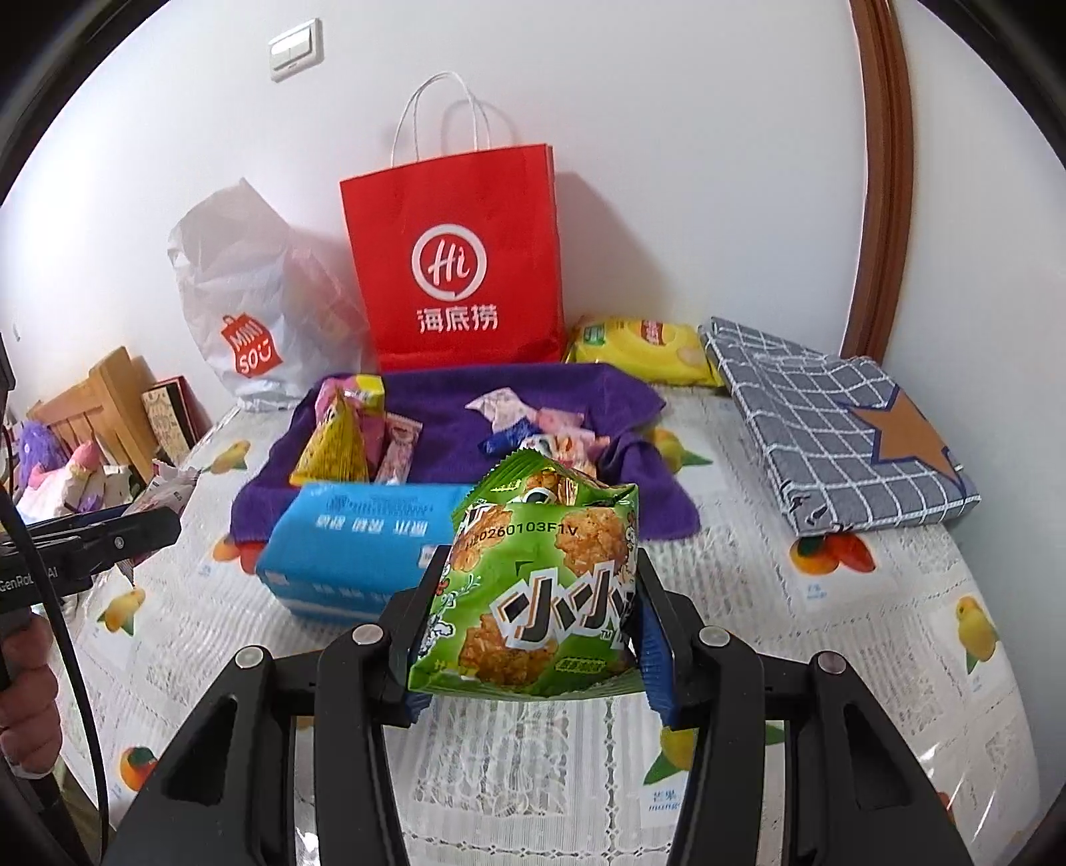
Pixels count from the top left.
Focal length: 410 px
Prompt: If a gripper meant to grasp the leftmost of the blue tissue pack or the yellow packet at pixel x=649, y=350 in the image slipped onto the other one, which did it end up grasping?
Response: the yellow packet

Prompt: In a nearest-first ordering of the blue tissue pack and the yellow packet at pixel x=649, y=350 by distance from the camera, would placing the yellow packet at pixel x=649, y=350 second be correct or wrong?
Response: correct

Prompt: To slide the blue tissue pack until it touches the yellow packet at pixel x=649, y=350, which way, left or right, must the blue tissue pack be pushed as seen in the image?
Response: right

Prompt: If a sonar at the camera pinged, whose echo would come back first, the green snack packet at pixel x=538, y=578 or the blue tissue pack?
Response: the green snack packet

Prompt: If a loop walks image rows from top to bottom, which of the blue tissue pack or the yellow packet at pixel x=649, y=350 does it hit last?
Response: the blue tissue pack

